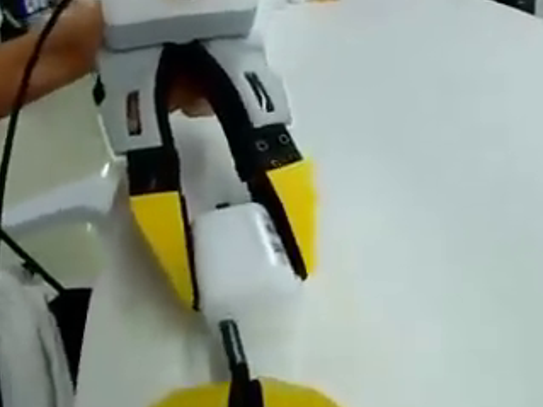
The picture puts the spot at (x=467, y=290) at a depth of 6 in.
The picture puts the adapter at pixel (x=242, y=256) at a depth of 5 in.
The picture puts the spot at (x=290, y=68) at a depth of 16 in.
The picture puts the spot at (x=280, y=269) at a depth of 5 in.
The picture puts the spot at (x=67, y=188) at a depth of 16 in.
